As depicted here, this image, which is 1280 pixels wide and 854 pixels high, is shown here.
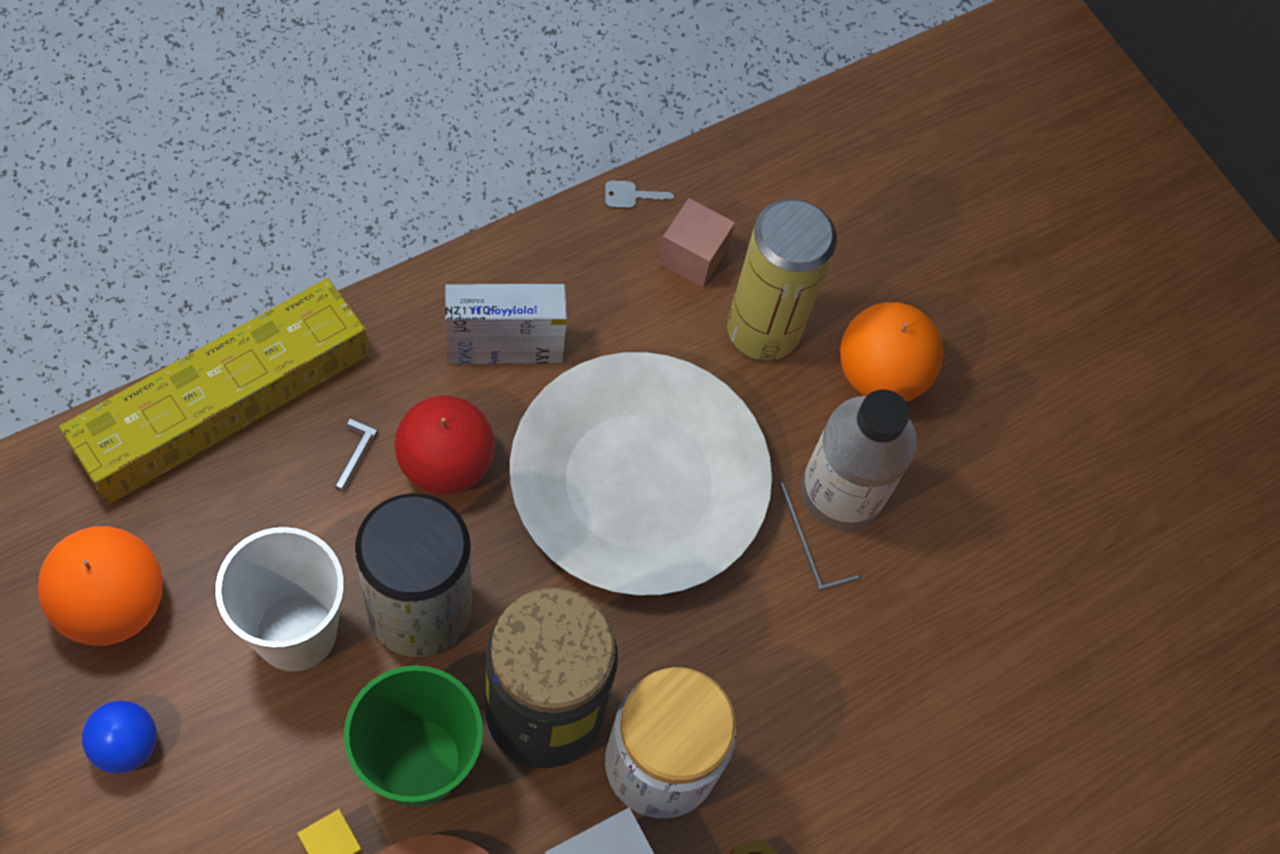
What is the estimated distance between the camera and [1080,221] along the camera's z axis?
1.21 m

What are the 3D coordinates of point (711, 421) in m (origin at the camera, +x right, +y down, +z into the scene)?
(0.048, -0.004, 1.105)

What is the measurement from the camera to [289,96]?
1.98 meters

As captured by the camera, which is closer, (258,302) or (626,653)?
(626,653)

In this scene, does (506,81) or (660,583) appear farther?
(506,81)

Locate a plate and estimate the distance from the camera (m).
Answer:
[640, 473], 1.093 m

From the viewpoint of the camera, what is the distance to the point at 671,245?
113.6cm

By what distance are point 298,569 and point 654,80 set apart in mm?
1175

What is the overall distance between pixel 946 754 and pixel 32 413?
1156 mm

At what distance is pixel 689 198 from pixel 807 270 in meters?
0.15

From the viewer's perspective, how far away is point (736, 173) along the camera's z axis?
1203 millimetres

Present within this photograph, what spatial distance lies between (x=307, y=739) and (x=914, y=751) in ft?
1.25

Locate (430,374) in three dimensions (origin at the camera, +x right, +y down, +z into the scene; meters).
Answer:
(-0.143, -0.036, 1.114)

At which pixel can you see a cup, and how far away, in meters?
(413, 734), 1.008 meters

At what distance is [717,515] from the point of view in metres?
1.08

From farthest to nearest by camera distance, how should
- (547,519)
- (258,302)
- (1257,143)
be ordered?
(258,302) → (1257,143) → (547,519)

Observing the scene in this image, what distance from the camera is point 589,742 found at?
994 millimetres

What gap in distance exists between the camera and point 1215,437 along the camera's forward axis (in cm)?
114.8

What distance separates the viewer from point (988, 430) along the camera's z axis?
113.4 centimetres
